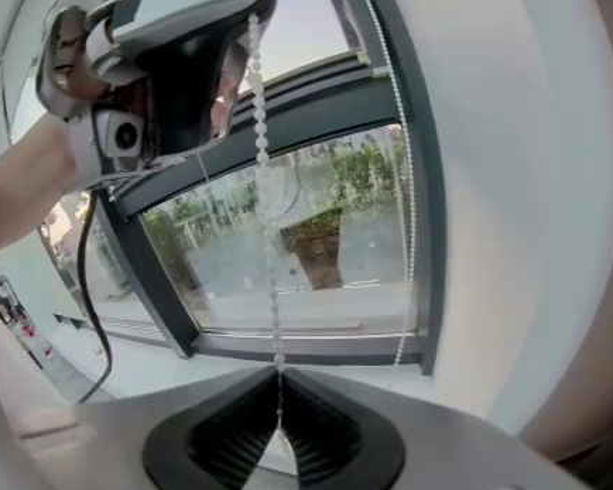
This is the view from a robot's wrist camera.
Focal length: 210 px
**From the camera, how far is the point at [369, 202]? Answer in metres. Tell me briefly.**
The depth of the point at [369, 202] is 0.500 m.

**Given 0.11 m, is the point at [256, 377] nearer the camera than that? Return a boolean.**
True

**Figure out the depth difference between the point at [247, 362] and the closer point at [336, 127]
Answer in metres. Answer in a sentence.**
Depth-wise, the point at [247, 362] exceeds the point at [336, 127] by 0.288 m.

